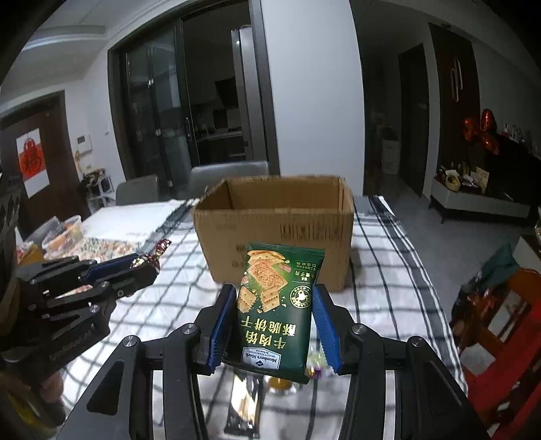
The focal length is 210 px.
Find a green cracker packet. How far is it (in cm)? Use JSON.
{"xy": [276, 308], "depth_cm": 11.1}
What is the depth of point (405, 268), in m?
0.347
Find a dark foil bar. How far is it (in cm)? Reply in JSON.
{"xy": [245, 403], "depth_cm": 18.1}
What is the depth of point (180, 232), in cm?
56.8
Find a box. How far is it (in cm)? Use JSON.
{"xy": [274, 230], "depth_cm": 27.8}
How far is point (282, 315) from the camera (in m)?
0.108
